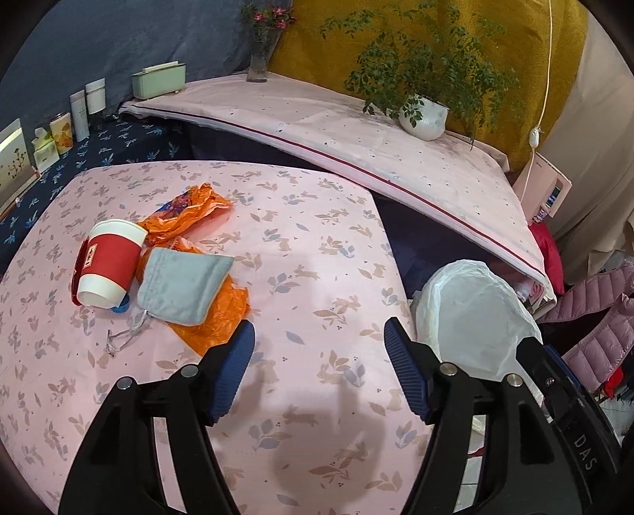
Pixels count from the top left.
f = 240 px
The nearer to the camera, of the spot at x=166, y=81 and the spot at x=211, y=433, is the spot at x=211, y=433.
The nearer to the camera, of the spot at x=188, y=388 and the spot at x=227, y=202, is the spot at x=188, y=388.
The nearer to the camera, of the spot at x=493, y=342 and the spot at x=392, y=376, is the spot at x=392, y=376.
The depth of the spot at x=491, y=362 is 32.3 centimetres.
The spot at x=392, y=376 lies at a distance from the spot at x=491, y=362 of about 27.3 centimetres.
